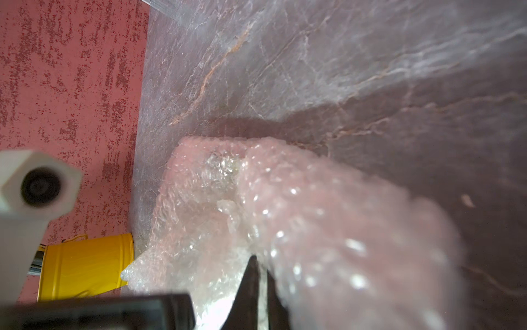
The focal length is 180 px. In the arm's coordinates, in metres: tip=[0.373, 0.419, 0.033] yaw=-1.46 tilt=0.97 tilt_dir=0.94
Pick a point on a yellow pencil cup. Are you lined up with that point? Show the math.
Yellow pencil cup: at (83, 266)
Going straight down, the gripper lands at: (285, 258)
Offset right in the picture ≈ -0.367 m
Offset up in the picture ≈ -0.084 m
Picture right, in the arm's axes = (cos(yaw), sin(yaw)) = (cos(-1.46), sin(-1.46)) = (0.111, -0.994)
Picture up, in the arm's axes = (-sin(yaw), cos(yaw)) = (0.994, 0.111)
Move = offset right × picture right + offset up × picture up = -0.367 × (0.111, -0.994) + (-0.084) × (0.994, 0.111) = (-0.124, 0.355) m
Target = tip + move = (0.373, 0.419) + (-0.124, 0.355) = (0.249, 0.774) m
Length of the move = √((-0.124)² + 0.355²) = 0.376 m
Lined up (within 0.02 m)? 0.376 ≥ 0.02, so no
